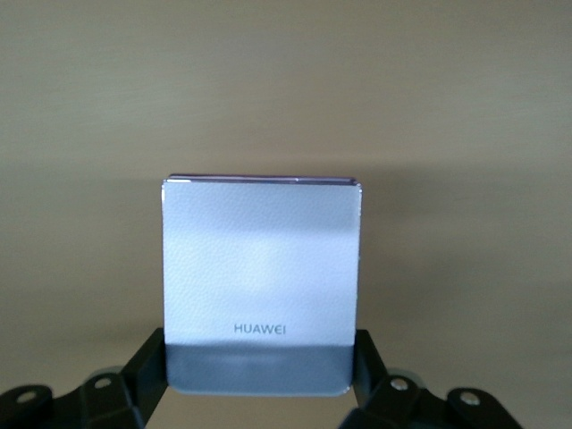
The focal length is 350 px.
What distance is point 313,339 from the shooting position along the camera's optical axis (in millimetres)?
132

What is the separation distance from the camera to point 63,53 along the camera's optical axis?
183 millimetres

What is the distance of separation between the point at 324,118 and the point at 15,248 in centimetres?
19.7

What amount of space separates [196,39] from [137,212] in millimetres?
102

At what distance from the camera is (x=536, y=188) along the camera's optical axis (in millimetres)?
206

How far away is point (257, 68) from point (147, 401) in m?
0.164

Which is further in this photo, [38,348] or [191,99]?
[38,348]

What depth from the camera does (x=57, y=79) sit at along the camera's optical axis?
0.607ft

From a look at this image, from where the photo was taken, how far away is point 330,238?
0.419 ft

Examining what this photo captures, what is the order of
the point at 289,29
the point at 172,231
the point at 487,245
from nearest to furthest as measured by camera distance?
the point at 172,231, the point at 289,29, the point at 487,245

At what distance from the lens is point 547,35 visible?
0.189 meters

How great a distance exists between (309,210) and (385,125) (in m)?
0.097

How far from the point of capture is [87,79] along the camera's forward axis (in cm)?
18.6

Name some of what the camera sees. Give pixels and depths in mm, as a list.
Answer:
- phone (262,286): 130 mm

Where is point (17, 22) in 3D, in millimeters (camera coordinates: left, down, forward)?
(141, -101, 179)

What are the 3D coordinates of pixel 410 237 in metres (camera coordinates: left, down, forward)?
(-0.074, 0.013, 0.210)

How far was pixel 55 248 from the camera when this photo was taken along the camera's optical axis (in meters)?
0.204

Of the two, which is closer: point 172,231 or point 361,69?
point 172,231
